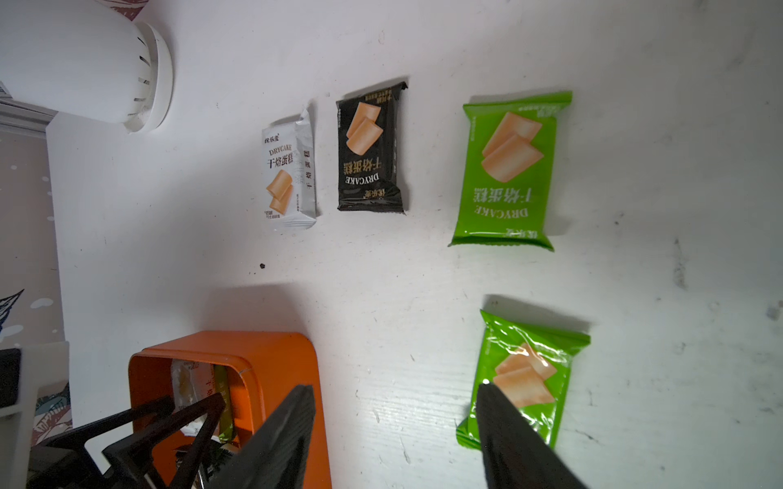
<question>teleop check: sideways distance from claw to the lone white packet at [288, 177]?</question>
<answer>Left: 8.4 cm</answer>
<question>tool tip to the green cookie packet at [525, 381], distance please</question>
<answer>Roughly 8.8 cm</answer>
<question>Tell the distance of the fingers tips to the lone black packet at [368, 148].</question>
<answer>Roughly 14.2 cm</answer>
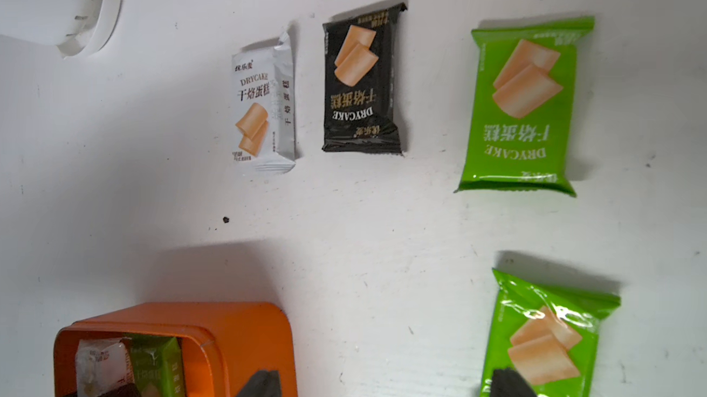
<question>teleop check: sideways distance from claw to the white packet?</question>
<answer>Left: 8.0 cm</answer>
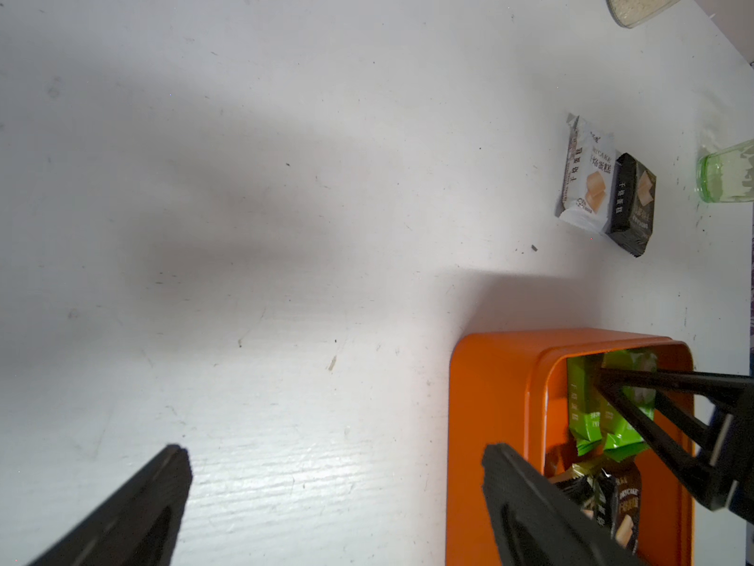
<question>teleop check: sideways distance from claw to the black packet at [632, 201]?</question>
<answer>Right: 26.8 cm</answer>
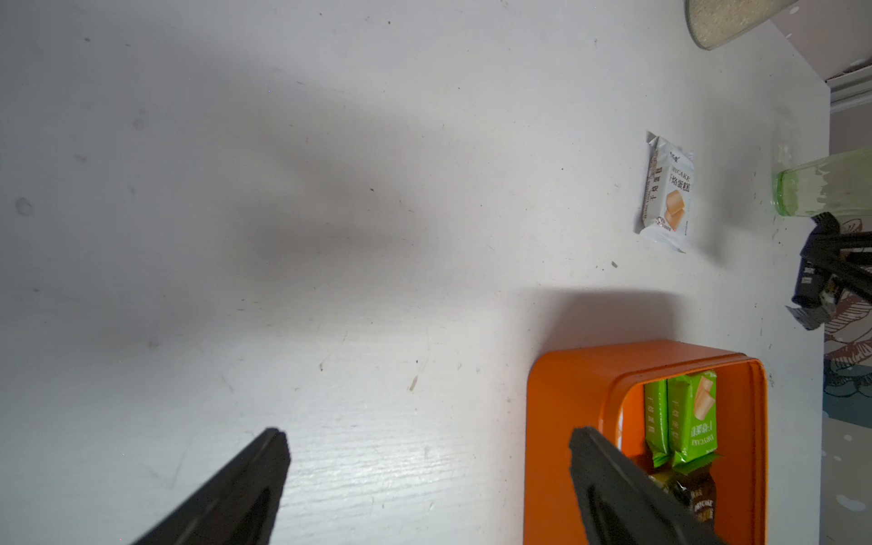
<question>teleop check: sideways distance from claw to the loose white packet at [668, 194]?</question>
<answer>Right: 20.0 cm</answer>
